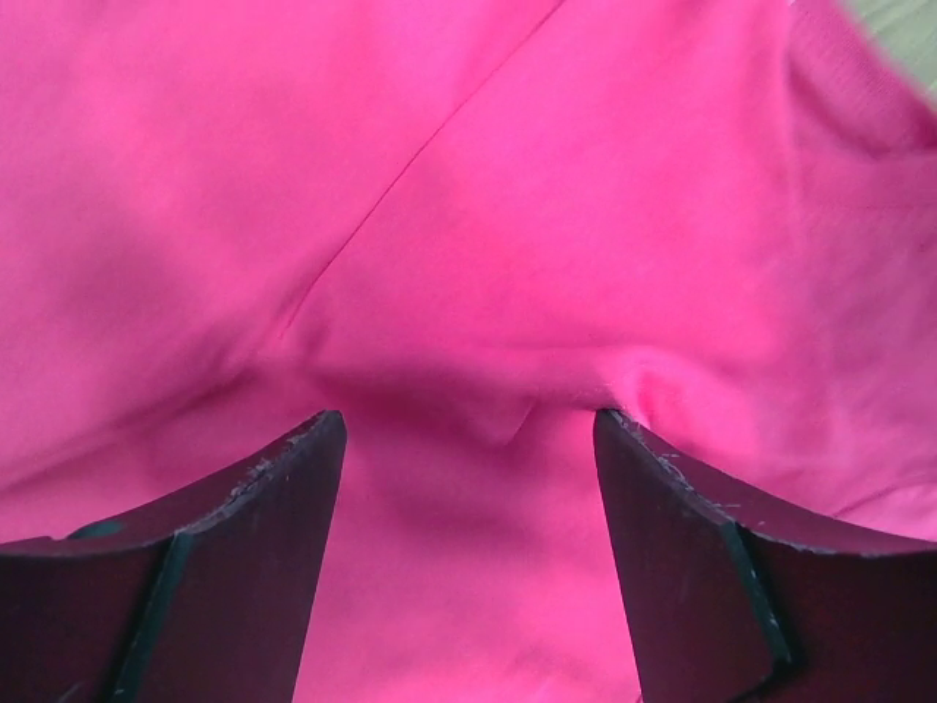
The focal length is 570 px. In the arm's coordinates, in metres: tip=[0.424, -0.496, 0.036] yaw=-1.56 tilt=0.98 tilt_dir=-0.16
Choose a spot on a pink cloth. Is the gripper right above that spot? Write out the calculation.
Pink cloth: pixel (466, 226)
Where the gripper would land: (454, 422)
Offset right in the image ≈ 0.004 m
Offset up in the image ≈ 0.056 m
Image right, in the arm's axes = (cos(yaw), sin(yaw)) = (cos(-1.56), sin(-1.56)) = (0.011, -1.000)
Image up, in the arm's axes = (-sin(yaw), cos(yaw)) = (1.000, 0.011)
Move = offset right × image right + offset up × image up = 0.004 × (0.011, -1.000) + 0.056 × (1.000, 0.011) = (0.056, -0.003) m
New position = tip + move = (0.424, -0.496) + (0.056, -0.003) = (0.480, -0.499) m
Length of the move = √(0.056² + (-0.003)²) = 0.056 m
Lined up (within 0.02 m)? 0.056 ≥ 0.02, so no
